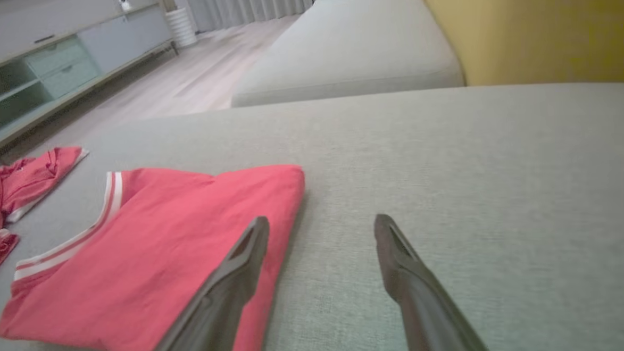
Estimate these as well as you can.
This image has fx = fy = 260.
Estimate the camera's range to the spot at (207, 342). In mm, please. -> 56 mm
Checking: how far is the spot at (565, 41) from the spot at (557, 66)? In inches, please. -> 1.5 in
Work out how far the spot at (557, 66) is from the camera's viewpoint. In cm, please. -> 43.1 cm
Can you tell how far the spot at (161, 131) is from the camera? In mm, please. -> 474 mm
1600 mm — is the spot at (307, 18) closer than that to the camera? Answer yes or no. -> Yes
